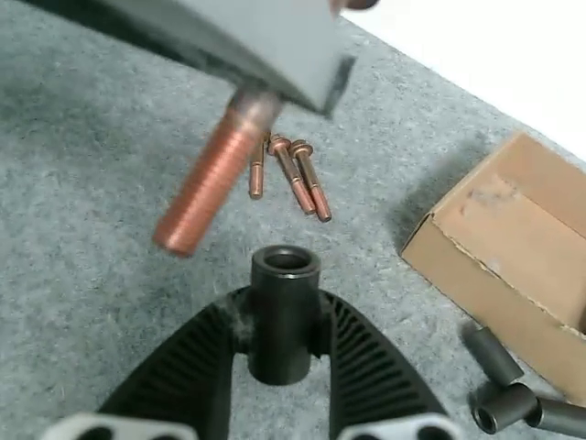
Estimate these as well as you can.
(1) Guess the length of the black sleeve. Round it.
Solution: 0.04 m
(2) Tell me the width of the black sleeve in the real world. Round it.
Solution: 0.02 m
